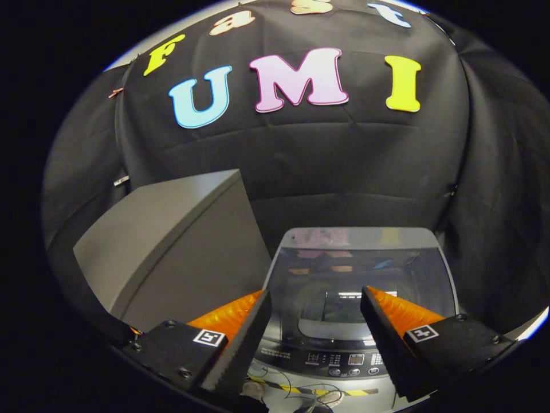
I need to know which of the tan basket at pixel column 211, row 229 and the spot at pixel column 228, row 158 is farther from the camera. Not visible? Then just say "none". none
What is the Euclidean distance between the spot at pixel column 403, row 93 and the spot at pixel column 256, row 236? I need it in cm. 78.9 centimeters or so.
How much distance separates the camera from the grey cabinet at pixel column 173, row 247? I need it in cm. Not visible? Then just say "none". Roughly 18.5 centimeters.
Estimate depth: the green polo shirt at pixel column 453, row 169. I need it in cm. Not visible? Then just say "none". none
